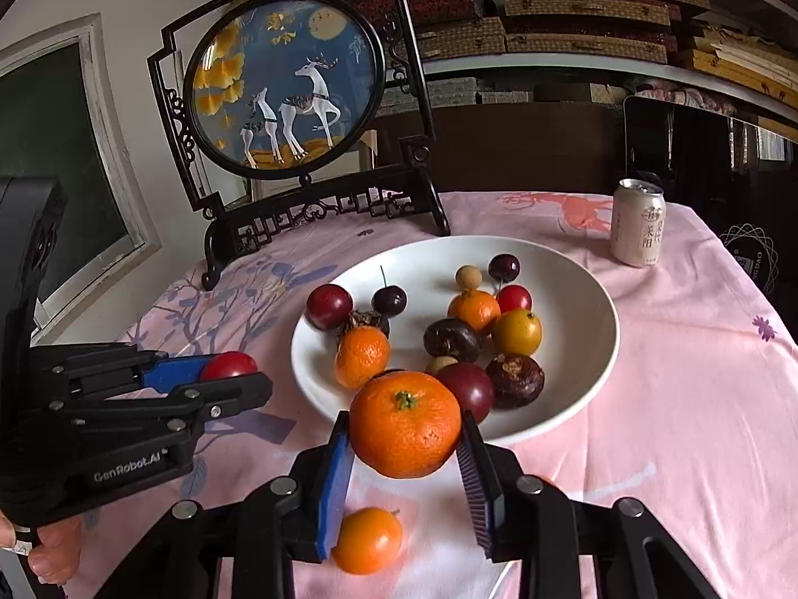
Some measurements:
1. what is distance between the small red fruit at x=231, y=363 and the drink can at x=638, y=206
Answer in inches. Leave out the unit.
15
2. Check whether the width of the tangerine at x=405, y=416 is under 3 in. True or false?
true
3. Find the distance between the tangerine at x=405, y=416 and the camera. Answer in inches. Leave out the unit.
4
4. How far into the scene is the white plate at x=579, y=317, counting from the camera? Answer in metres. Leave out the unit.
0.26
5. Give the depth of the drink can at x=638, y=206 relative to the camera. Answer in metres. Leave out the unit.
0.29
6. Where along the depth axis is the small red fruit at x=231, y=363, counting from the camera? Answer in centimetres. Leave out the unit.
16
